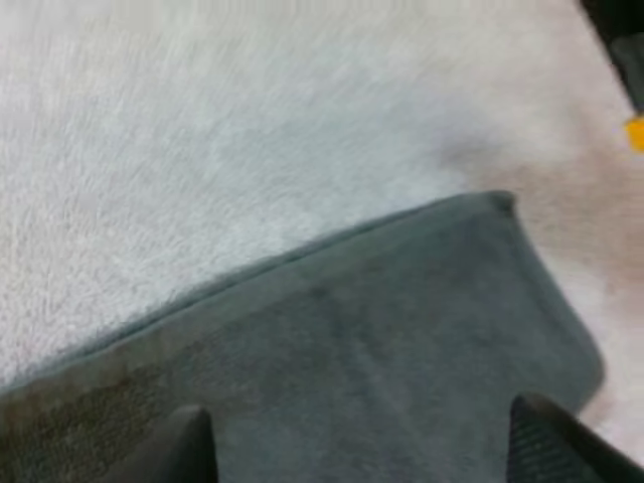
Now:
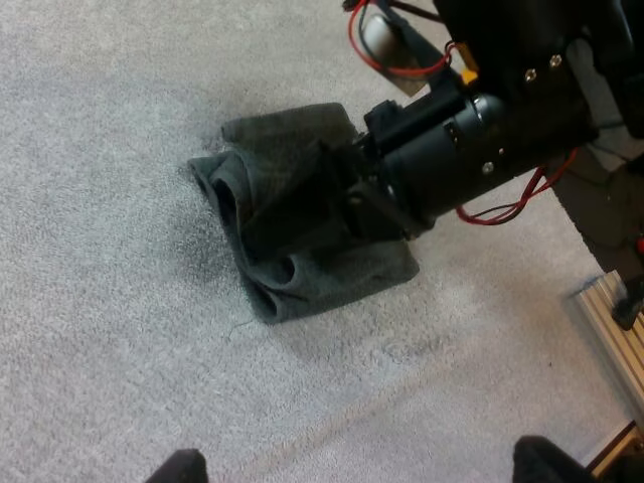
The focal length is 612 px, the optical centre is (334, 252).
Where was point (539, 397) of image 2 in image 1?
out of view
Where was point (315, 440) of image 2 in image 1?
out of view
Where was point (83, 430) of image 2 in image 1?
out of view
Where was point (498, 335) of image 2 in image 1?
out of view
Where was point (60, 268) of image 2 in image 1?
out of view
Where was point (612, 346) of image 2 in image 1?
out of view
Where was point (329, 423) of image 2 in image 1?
out of view
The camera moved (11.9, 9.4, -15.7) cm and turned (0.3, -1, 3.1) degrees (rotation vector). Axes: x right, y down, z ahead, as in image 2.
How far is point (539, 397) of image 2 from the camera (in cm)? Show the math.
Same point in image 1: out of view, so can't triangulate
Estimated depth ≈ 47.1 cm
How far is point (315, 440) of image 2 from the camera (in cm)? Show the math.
Same point in image 1: out of view, so can't triangulate
Estimated depth ≈ 35.3 cm
